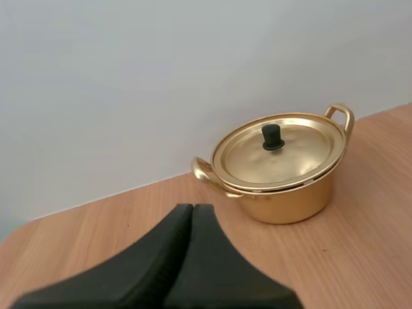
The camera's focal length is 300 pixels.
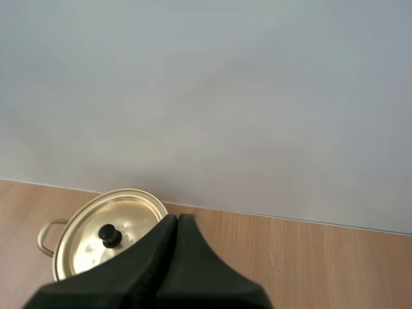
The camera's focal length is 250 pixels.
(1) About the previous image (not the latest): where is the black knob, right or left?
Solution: right
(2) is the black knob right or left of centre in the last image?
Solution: left
